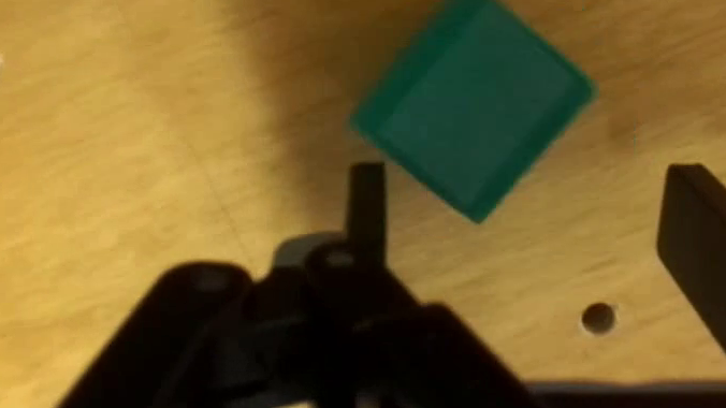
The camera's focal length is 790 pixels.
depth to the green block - 179 mm.
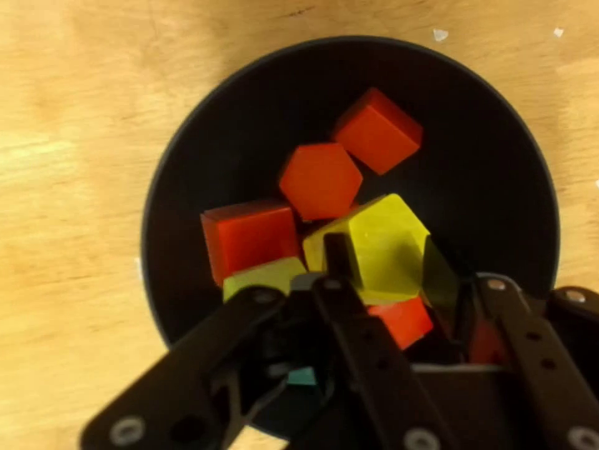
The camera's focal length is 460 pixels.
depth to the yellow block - 171 mm.
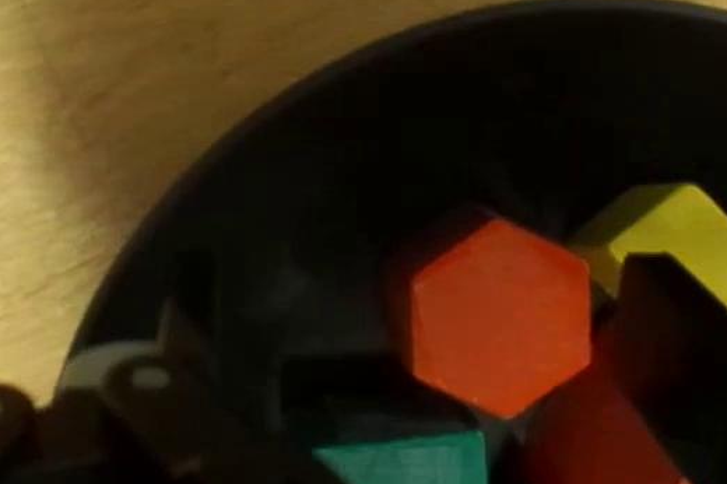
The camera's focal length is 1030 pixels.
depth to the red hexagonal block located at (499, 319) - 193 mm.
